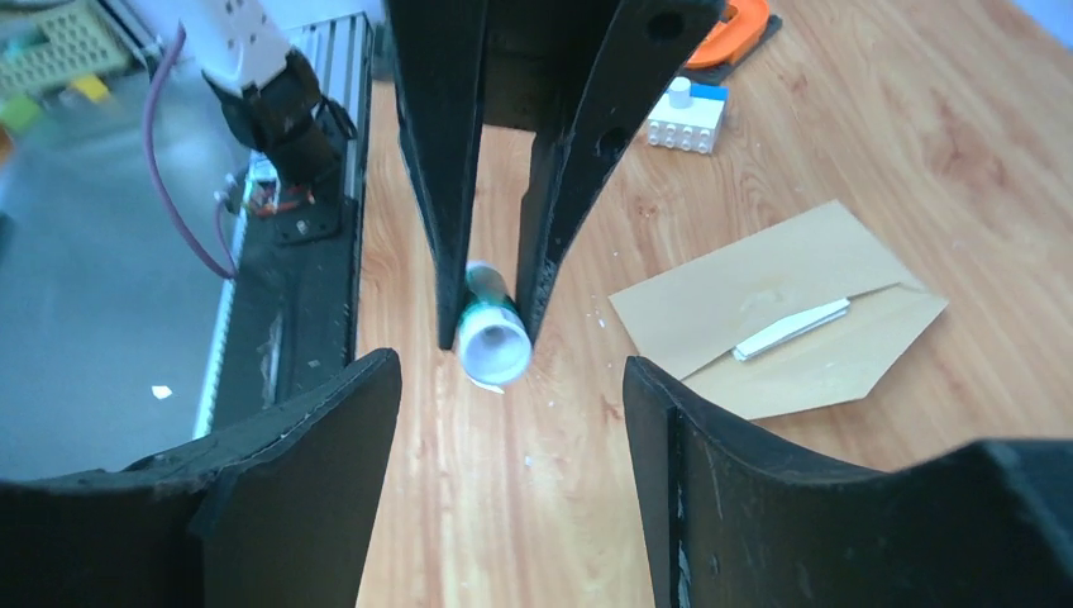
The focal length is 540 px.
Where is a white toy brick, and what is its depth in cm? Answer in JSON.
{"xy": [687, 113], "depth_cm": 51.1}
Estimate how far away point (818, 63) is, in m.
0.563
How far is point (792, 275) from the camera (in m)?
0.437
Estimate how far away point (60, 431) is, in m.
0.472
